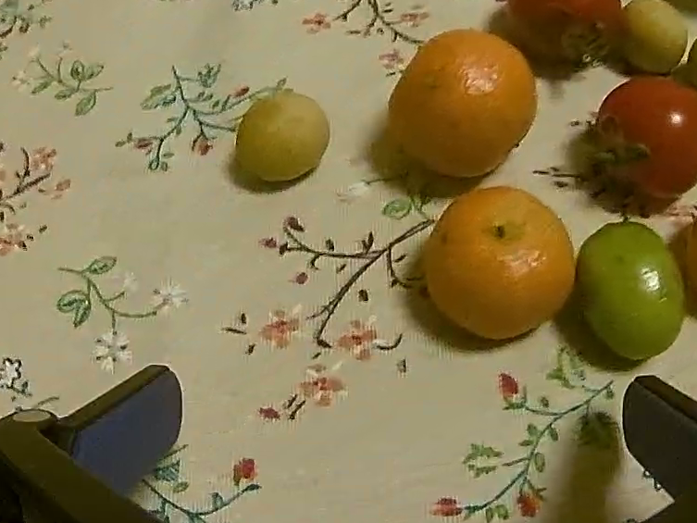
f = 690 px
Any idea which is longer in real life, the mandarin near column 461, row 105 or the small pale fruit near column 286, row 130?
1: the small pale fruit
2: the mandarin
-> 2
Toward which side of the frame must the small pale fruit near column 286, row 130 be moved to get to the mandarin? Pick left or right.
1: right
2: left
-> 1
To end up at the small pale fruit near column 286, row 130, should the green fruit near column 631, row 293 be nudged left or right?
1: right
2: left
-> 2
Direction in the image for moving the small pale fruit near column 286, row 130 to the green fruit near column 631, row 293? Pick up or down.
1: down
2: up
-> 1
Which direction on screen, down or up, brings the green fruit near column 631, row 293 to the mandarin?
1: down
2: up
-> 2
